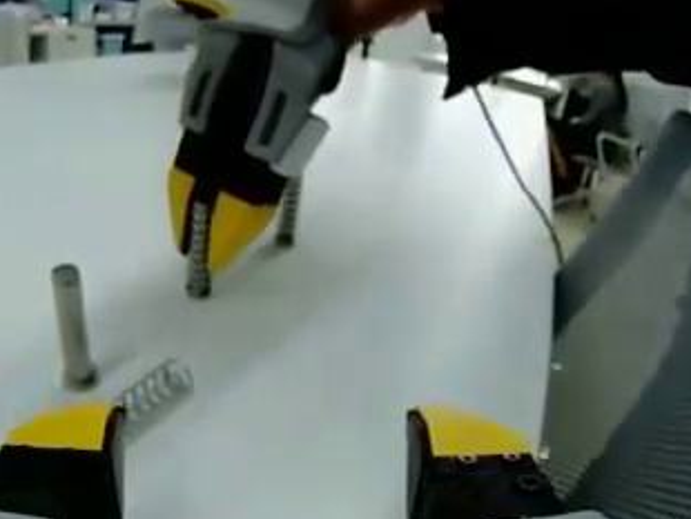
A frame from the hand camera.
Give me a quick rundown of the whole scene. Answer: A white table has several small metal parts on it, including coil springs and a plain upright cylinder. A second grey, black and yellow gripper reaches in from the top, around one of the upright springs. Yellow-tipped jaws show at the bottom edge, and there's a cable and an office-like background beyond the table.
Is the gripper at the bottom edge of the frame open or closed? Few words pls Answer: Open, jaws wide apart
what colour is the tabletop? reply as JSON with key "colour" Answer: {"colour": "white"}
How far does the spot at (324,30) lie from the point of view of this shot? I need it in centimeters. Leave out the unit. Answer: 19.5
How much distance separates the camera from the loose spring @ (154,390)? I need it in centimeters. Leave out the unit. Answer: 19.1
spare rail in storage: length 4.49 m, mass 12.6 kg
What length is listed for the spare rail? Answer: The spare rail is listed at 4.49 m long.
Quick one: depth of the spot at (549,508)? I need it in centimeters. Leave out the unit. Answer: 7.4
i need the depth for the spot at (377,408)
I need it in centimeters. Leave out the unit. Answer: 21.0
